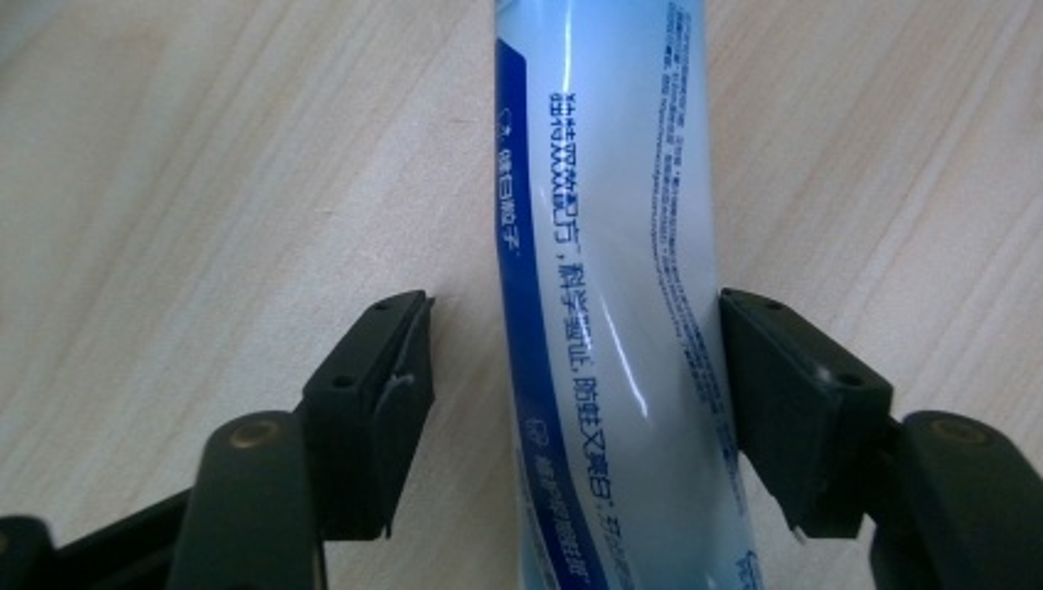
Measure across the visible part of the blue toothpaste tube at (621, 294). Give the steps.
True size ~ 3.2 cm
Opposite edges: (506, 303), (717, 287)
Apparent size = sqrt((717 - 506)**2 + (303 - 287)**2) = 212 px
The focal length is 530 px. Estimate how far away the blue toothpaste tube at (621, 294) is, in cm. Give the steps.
Distance = focal length * true size / apparent size = 530 * 3.2 / 212 = 8.0 cm
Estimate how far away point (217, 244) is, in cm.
11.1
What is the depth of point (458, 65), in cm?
11.5
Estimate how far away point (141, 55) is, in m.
0.110
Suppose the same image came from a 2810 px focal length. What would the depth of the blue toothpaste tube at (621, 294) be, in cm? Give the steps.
Distance = focal length * true size / apparent size = 2810 * 3.2 / 212 = 42.4 cm
